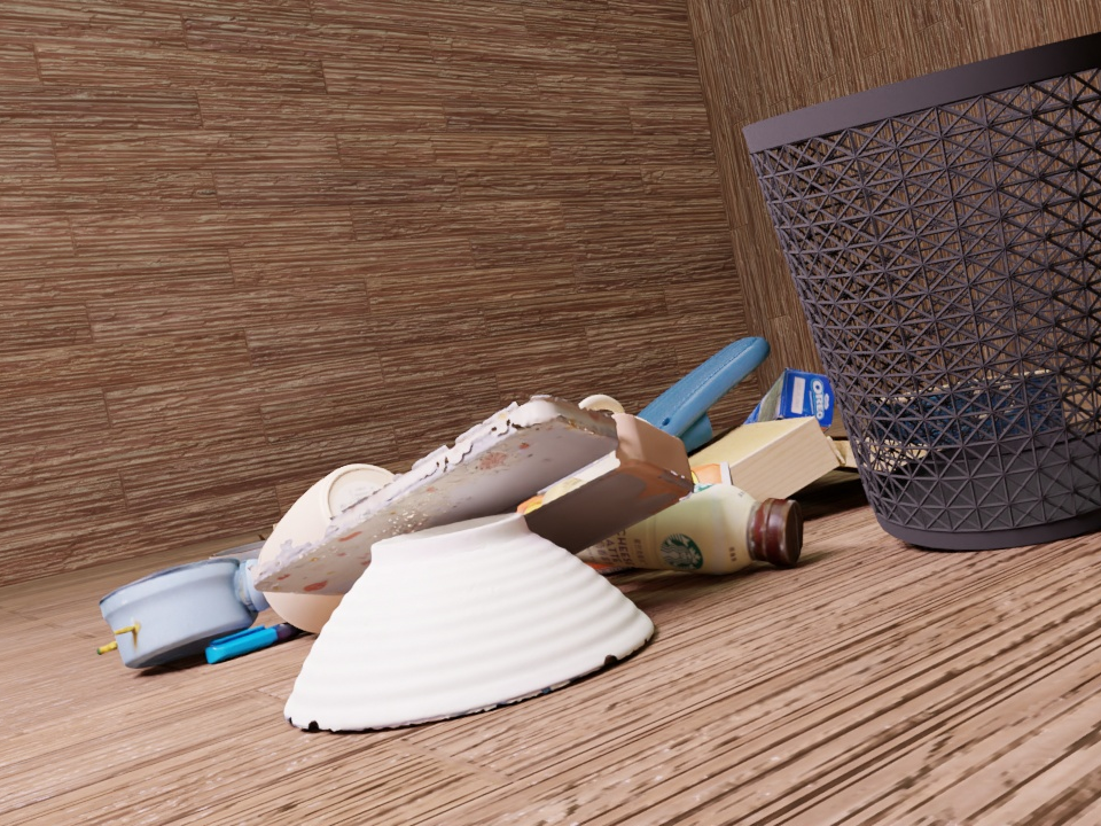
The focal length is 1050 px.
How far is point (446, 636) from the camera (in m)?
0.48
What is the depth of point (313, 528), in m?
0.66
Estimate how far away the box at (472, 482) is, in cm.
58.6
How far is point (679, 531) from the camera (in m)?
0.63
